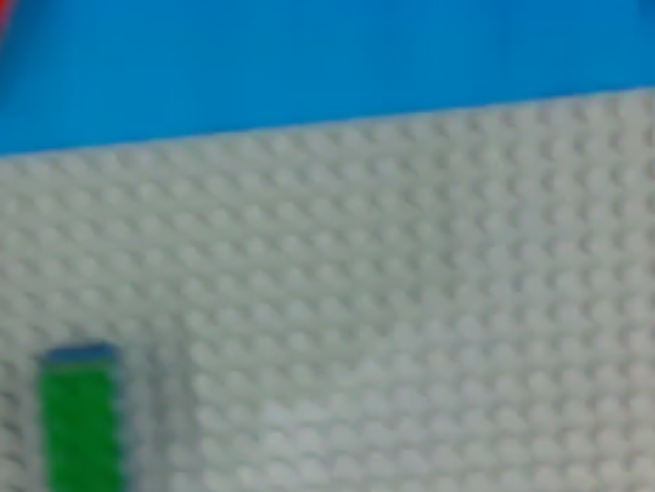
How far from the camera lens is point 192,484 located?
30.6 cm

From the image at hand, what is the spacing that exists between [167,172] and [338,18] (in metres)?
0.053

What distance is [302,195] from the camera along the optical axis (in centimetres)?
29.6

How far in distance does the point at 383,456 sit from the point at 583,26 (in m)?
0.111

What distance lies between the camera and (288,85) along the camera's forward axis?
291 millimetres

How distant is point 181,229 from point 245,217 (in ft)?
0.050

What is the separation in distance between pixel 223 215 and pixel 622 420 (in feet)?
0.358

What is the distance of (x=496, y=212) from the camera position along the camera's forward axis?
301 mm

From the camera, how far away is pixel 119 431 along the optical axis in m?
0.294

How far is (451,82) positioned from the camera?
295mm

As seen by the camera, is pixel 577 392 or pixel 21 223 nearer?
pixel 21 223

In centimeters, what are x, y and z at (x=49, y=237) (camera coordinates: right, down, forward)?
(-6.4, -0.2, 29.0)

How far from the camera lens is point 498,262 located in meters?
0.303

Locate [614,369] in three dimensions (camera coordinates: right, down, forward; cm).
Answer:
(6.8, 2.9, 31.2)

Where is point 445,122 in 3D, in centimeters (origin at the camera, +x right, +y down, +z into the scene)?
(2.7, -2.8, 29.4)

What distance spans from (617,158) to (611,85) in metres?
0.017

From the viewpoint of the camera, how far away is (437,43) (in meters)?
0.293

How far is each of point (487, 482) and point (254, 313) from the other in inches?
2.80

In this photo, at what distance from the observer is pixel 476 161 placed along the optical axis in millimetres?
298
